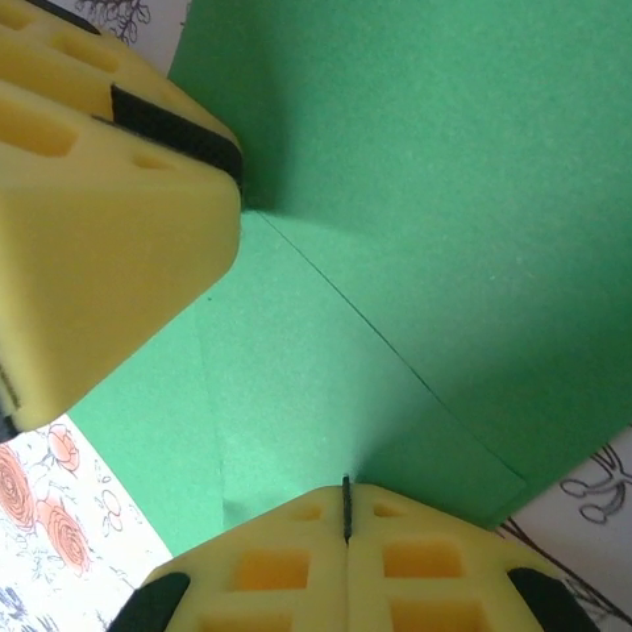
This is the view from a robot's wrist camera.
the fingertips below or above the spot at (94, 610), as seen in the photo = above
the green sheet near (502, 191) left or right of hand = right
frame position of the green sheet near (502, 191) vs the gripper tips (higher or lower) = higher
